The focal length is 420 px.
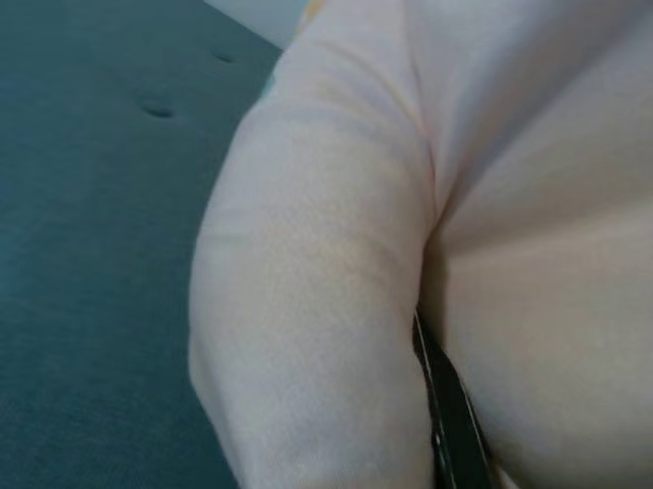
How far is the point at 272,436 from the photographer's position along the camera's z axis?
0.058 meters

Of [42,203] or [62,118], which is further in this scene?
[62,118]

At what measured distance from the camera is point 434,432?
0.064 m

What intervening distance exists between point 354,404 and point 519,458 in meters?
0.031

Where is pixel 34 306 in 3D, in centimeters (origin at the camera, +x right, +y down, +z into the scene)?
(-13.3, 2.8, 19.1)

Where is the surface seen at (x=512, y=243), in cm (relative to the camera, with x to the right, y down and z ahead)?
(3.6, 0.0, 7.9)

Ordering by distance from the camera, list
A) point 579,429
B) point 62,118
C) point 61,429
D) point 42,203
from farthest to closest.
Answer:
point 62,118 → point 42,203 → point 61,429 → point 579,429

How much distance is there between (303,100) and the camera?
9.8 cm

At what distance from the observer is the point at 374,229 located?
0.240ft

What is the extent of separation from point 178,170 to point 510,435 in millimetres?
312

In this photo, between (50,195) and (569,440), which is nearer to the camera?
(569,440)

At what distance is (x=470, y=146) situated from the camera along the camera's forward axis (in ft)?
0.280

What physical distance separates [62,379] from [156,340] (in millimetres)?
43

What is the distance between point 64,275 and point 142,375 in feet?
0.219

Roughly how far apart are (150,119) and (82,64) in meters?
0.084

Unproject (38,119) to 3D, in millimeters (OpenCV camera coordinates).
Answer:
(-198, -86, 287)

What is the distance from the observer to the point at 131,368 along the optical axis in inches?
7.62

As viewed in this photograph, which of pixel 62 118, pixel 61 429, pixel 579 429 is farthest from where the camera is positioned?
pixel 62 118

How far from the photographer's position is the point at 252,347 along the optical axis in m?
0.062

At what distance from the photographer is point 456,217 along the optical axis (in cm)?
9.0

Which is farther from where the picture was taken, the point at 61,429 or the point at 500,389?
the point at 61,429

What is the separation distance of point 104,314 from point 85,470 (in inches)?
2.85

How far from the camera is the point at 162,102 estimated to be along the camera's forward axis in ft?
1.311
